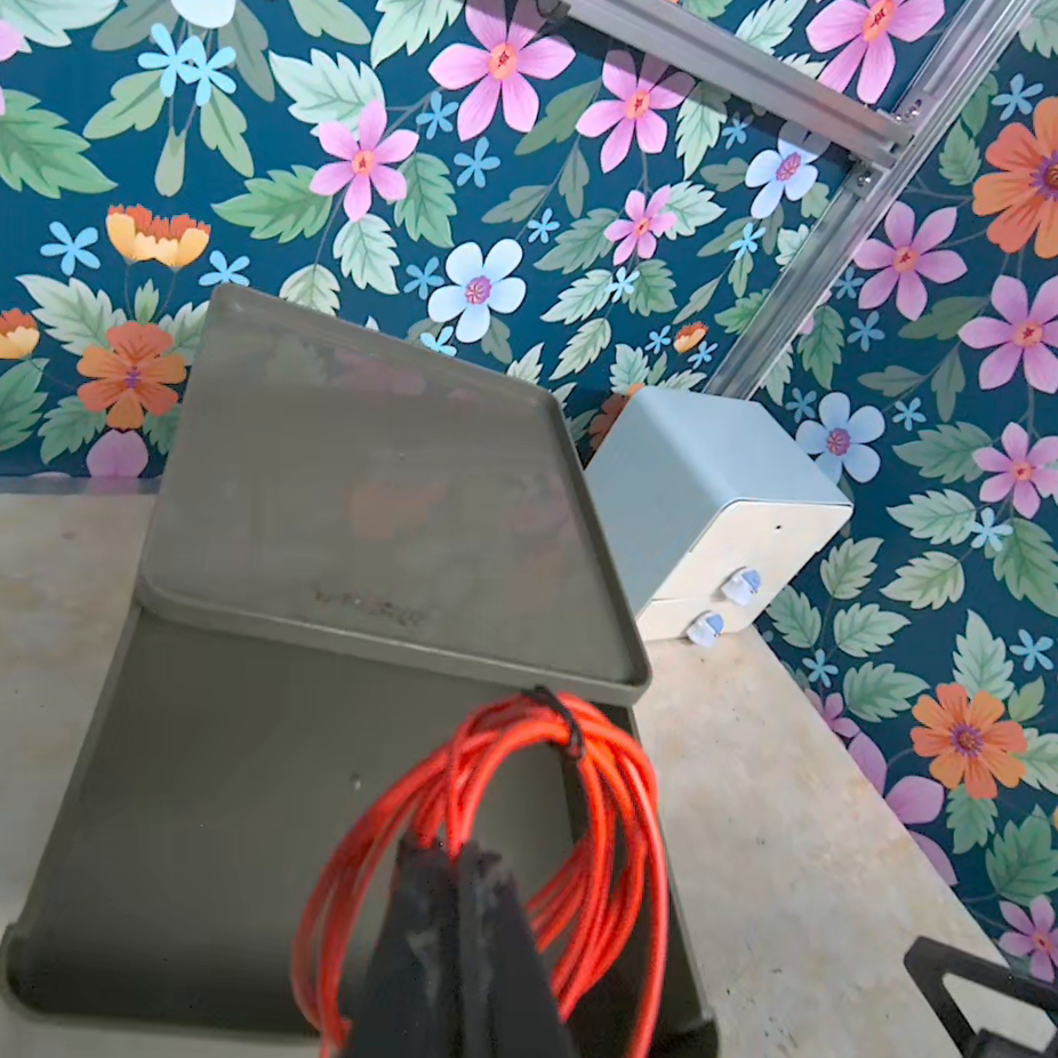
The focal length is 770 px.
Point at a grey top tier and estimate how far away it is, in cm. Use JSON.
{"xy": [377, 514], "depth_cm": 31.8}
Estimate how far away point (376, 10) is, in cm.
45.5
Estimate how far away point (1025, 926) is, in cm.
64.1
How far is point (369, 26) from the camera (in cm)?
46.0
